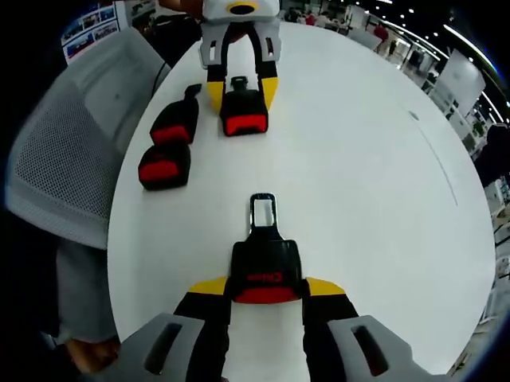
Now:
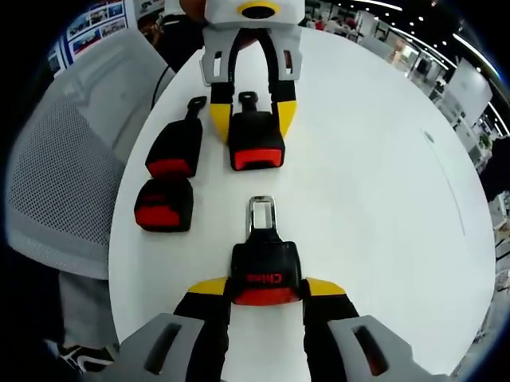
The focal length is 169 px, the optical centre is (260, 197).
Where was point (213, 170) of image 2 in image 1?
[209, 138]
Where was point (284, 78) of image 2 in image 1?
[266, 59]
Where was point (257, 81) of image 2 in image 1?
[248, 68]
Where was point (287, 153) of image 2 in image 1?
[273, 123]
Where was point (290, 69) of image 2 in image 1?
[272, 53]
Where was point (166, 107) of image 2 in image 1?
[166, 93]
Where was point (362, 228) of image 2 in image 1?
[347, 184]
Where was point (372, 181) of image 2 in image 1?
[354, 146]
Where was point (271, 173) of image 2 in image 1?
[258, 138]
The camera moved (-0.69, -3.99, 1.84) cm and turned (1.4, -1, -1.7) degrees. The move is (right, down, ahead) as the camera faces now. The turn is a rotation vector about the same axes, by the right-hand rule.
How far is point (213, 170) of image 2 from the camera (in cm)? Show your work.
In image 1: (209, 138)
Lens distortion: too large to triangulate
Depth by eye ≈ 17.2 cm
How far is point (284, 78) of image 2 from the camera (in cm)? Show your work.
In image 1: (266, 59)
Lens distortion: too large to triangulate
Depth by eye ≈ 13.7 cm
